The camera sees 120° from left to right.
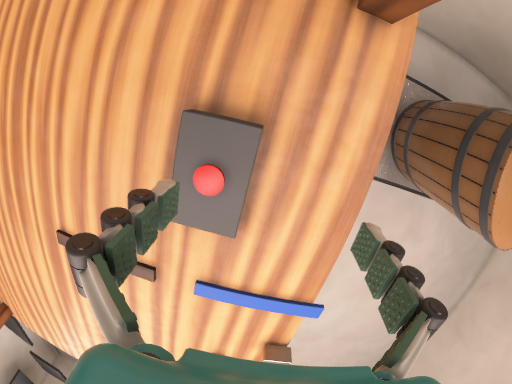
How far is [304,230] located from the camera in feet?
1.066

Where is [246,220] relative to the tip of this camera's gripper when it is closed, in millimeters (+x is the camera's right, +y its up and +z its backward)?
(-21, -22, -175)

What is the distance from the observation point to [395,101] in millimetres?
253

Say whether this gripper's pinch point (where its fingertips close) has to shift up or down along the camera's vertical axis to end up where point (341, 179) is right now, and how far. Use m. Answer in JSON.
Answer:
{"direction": "up", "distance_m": 0.032}

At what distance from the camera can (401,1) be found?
15.7cm

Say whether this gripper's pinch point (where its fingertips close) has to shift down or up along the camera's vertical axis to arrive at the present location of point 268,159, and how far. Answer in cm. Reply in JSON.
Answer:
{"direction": "up", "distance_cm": 5.5}

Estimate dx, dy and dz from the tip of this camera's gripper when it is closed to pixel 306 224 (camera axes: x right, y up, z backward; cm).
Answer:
(5.9, -2.7, -17.3)

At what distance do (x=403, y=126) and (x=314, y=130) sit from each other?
0.723 metres

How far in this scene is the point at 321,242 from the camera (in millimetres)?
331

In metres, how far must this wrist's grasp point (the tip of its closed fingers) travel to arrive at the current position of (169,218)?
0.061

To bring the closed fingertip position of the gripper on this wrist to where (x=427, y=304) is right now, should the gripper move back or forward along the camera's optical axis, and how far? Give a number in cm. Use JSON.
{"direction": "back", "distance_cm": 7.1}

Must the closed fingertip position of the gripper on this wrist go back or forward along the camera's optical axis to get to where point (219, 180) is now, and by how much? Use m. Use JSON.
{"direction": "forward", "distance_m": 0.116}

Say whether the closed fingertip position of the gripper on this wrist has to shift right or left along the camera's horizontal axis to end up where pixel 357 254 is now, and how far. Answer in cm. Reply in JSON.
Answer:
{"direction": "right", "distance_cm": 5.5}

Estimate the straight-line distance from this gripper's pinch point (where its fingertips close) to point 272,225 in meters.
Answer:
0.178

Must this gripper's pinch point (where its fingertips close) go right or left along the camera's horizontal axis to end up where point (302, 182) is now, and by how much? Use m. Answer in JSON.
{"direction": "right", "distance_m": 0.049}

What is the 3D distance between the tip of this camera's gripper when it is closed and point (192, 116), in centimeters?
15.8

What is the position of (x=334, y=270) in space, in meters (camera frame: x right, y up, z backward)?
(0.462, -0.462, -1.333)

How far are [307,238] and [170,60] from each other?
0.293m

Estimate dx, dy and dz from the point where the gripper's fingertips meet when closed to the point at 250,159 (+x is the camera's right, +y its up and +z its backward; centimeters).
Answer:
(-1.5, 5.1, -11.3)

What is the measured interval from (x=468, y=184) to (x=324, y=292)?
116.4 cm
